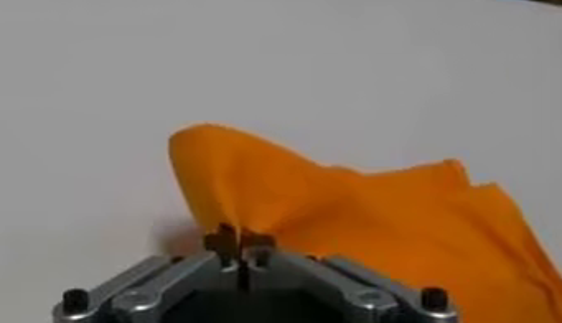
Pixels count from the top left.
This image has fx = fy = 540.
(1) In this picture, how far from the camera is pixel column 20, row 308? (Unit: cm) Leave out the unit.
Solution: 24.7
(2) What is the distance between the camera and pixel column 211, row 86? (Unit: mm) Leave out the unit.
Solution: 414
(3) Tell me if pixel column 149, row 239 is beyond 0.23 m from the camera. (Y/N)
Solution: Y.
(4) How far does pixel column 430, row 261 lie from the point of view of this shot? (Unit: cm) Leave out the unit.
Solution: 32.5
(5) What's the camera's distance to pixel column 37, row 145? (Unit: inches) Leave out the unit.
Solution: 12.4
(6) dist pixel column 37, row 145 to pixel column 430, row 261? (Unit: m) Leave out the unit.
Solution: 0.241
